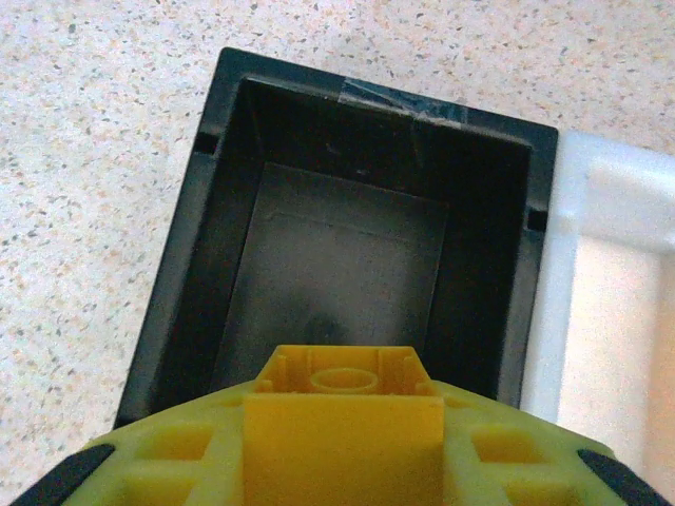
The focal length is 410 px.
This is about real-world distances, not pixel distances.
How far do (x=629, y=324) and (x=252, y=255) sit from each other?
0.654ft

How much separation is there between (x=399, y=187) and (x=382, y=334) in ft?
0.240

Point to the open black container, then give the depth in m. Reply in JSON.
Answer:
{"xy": [380, 100], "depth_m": 0.137}

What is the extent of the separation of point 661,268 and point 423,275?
0.131 metres

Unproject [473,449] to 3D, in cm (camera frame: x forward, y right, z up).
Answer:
(6.2, 2.1, -3.0)

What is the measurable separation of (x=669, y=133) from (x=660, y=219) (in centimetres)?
9.5

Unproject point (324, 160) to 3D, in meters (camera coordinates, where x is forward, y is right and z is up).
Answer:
(0.190, -0.006, 0.042)

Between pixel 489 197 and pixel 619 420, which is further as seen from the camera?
pixel 619 420

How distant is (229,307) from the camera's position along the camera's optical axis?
7.76 inches

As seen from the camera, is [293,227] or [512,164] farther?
[293,227]

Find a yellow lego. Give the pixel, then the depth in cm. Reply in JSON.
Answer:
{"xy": [343, 416], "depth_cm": 5.6}

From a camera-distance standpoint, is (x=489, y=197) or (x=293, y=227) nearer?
(x=489, y=197)

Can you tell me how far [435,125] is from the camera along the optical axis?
14.0 cm

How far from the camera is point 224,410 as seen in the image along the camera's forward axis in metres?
0.075

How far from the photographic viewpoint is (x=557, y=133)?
5.57 inches

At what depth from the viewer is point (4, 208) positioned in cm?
19.8

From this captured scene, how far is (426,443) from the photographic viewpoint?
0.201 feet

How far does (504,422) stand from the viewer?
70 millimetres

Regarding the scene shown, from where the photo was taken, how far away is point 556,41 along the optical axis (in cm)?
23.5
